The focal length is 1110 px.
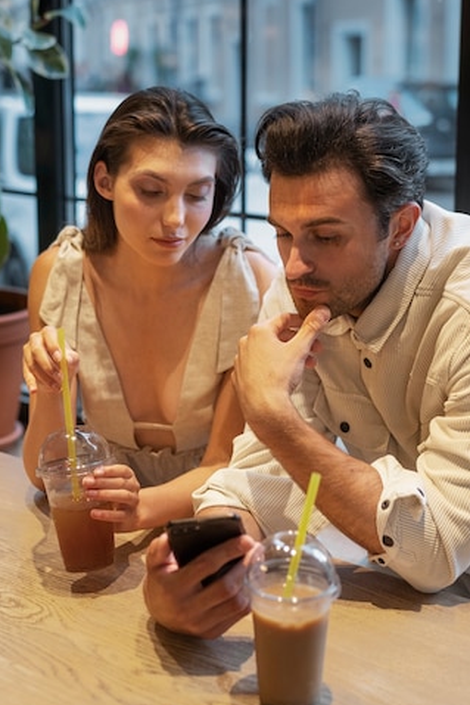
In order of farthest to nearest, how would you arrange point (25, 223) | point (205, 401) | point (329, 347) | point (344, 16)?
point (25, 223)
point (344, 16)
point (205, 401)
point (329, 347)

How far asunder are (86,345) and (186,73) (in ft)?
6.09

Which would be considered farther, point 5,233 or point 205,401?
point 5,233

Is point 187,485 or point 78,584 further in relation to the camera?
point 187,485

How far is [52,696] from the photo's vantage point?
125cm

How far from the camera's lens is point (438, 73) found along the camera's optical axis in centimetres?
330

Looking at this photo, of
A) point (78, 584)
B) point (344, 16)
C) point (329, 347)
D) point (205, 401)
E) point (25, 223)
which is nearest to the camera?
point (78, 584)

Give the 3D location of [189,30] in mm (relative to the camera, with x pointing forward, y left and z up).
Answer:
(3630, 151, 1062)

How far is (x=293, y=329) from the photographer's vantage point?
5.46 feet

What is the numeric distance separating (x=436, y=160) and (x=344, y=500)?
1.89 metres

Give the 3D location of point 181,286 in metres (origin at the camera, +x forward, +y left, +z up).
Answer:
(2.20, 0.11, 0.13)

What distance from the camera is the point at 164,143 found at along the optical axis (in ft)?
6.64

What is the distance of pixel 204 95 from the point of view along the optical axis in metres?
3.76

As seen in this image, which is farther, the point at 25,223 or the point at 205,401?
the point at 25,223

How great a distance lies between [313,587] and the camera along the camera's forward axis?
124 cm

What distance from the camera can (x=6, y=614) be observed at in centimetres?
144

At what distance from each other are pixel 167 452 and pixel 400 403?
2.07 ft

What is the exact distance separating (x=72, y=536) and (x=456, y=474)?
0.53 meters

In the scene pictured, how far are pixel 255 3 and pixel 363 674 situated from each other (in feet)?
8.00

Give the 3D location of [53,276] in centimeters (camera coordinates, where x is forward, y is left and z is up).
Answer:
(218, 36, 15)

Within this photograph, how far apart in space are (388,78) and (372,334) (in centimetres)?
193

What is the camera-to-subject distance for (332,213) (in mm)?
1596

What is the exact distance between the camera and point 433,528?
1.48m
